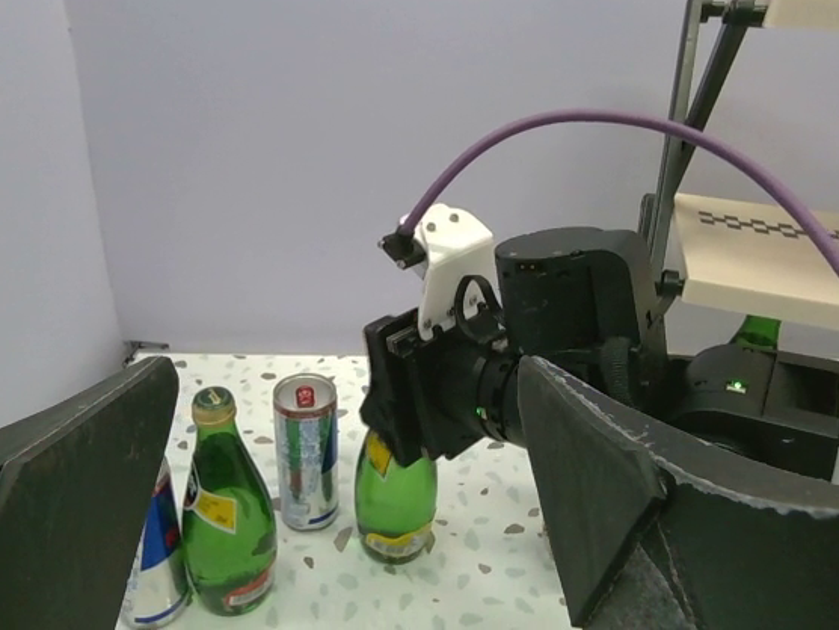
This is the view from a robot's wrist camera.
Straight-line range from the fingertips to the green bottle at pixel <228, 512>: 302mm.
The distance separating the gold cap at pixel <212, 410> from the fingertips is 261mm.
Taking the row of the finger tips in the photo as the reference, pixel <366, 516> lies below it.
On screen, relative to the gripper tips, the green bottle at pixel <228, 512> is lower.
